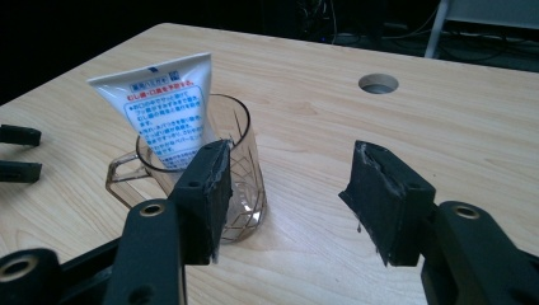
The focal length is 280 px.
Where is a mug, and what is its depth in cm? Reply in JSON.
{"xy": [229, 107], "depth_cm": 21.0}
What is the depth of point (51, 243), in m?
0.256
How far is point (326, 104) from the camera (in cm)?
34.5
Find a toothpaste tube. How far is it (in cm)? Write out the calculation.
Position in the image: (158, 94)
Opposite edges: (148, 66), (172, 168)
Apparent size = √((172 − 148)² + (168 − 66)²) = 105 px
Real size ≈ 5.6 cm
Distance = focal length × real size ÷ apparent size = 280 × 5.6 ÷ 105 = 14.9 cm
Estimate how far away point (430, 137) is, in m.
0.282
